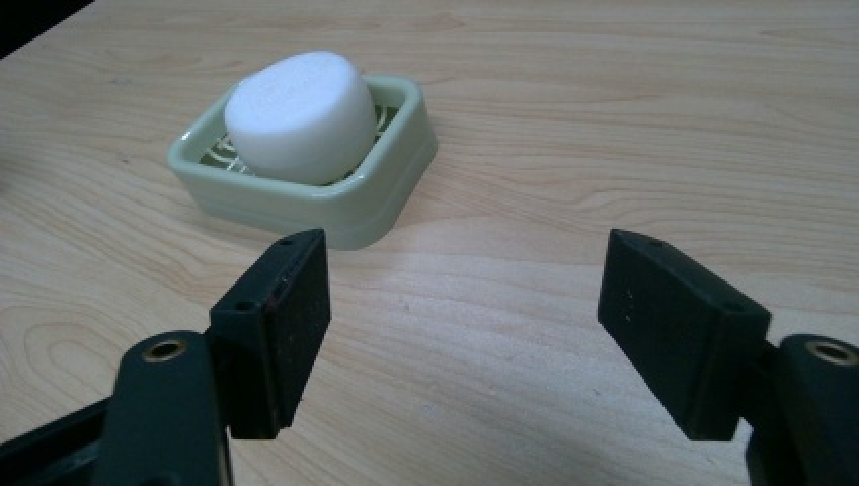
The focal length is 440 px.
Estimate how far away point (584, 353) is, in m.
0.15
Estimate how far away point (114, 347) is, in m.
0.20
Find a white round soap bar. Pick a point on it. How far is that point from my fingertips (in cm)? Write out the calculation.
Where the fingertips would meet: pixel (463, 268), depth ≈ 11.2 cm
White round soap bar: pixel (298, 106), depth ≈ 18.6 cm
Ahead = object depth - fingertip depth = 18.6 - 11.2 = 7.4 cm
Right of the fingertips ≈ -6.4 cm
Down from the fingertips ≈ -6.4 cm
Total distance = sqrt(ahead^2 + right^2 + down^2) = sqrt(7.4^2 + (-6.4)^2 + (-6.4)^2) = 11.7 cm
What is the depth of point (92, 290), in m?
0.22
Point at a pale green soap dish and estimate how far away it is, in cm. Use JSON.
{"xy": [383, 193], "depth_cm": 19.2}
